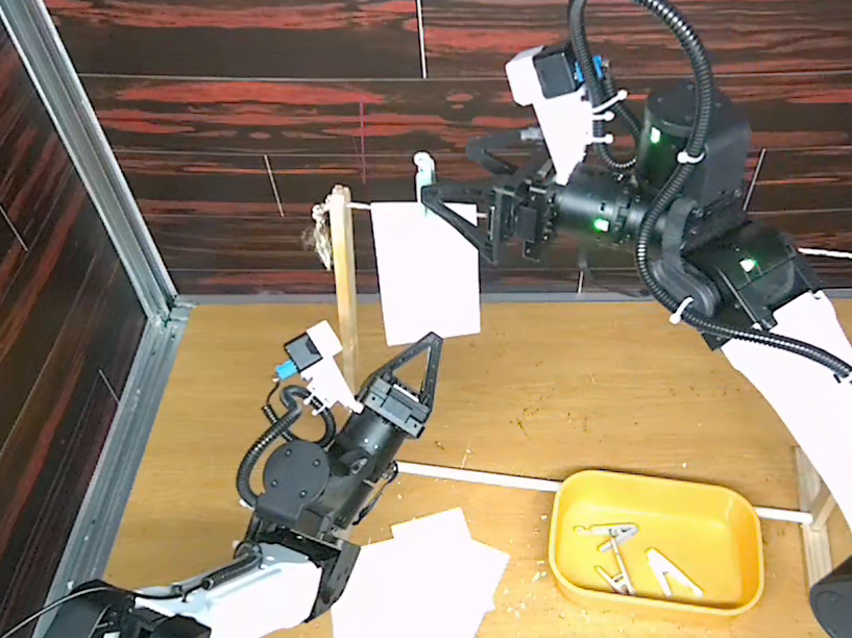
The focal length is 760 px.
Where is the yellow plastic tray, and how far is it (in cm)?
(637, 540), 96.1 cm
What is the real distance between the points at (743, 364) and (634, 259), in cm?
10.4
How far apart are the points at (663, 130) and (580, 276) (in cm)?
73.7
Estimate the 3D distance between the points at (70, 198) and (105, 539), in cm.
45.1
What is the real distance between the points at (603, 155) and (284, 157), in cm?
60.9
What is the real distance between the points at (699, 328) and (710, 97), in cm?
15.3
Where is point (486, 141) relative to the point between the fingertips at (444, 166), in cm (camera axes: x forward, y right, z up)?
2.1, 3.4, 2.7
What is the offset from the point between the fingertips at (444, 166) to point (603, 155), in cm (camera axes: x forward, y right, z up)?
-5.7, 12.0, -0.8
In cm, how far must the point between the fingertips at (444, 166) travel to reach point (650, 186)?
18.0
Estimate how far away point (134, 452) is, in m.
1.065
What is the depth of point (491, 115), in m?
0.979
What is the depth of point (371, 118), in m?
0.989
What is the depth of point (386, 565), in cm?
94.5
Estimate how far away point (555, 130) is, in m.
0.546
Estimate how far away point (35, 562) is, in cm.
93.2
